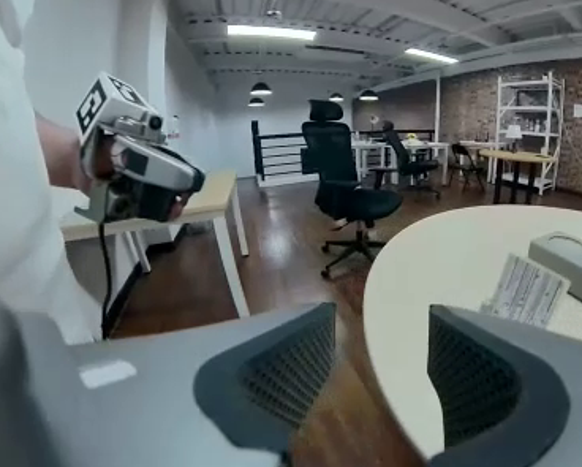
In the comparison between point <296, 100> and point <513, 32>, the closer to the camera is point <513, 32>.
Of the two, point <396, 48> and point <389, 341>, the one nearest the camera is point <389, 341>.
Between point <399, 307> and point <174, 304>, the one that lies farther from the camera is point <174, 304>.
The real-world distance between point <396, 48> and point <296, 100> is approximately 2.7 metres.
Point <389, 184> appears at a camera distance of 3.9 metres.
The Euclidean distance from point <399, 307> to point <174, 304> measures 1.8 metres.
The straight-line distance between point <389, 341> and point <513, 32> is 5.2 metres.
